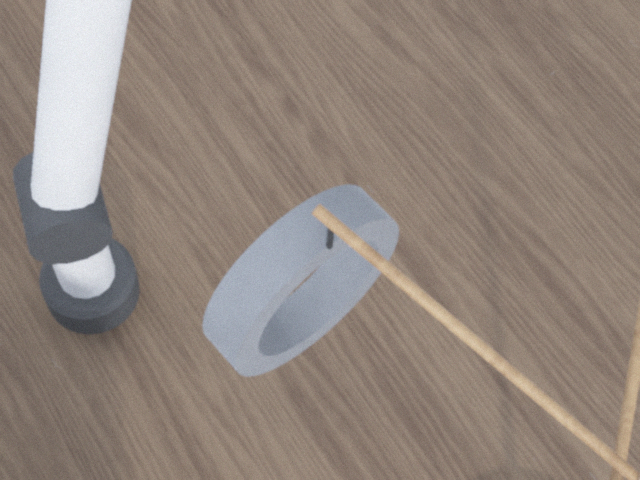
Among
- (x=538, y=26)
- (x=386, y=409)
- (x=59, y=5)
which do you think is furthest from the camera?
(x=538, y=26)

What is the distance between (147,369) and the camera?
767mm

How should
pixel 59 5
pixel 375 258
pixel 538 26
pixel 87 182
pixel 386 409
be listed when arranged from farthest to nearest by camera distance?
pixel 538 26
pixel 386 409
pixel 87 182
pixel 59 5
pixel 375 258

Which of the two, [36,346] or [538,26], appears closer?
[36,346]

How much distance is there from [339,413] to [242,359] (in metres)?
0.278

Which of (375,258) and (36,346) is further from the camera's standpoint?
(36,346)

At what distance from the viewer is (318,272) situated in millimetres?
551

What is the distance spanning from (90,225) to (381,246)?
0.717 ft

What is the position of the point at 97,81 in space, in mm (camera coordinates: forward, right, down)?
(551, -115, -82)

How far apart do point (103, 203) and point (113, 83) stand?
0.414 ft

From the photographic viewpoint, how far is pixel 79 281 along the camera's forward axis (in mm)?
729

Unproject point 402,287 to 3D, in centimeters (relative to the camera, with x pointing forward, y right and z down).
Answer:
(45.1, 3.5, 2.0)

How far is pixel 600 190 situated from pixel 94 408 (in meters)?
0.426

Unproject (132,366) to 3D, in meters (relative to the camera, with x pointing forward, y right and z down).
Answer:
(0.768, -0.135, 0.091)

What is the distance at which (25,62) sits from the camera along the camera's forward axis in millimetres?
891

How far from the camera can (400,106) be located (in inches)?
34.77

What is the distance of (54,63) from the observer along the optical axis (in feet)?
1.776

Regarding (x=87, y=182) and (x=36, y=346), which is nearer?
(x=87, y=182)

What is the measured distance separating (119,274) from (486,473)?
0.964ft

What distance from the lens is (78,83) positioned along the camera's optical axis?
0.548m

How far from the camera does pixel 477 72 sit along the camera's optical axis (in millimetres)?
902

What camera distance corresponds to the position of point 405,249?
82.0 cm

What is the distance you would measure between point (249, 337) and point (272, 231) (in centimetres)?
4.9
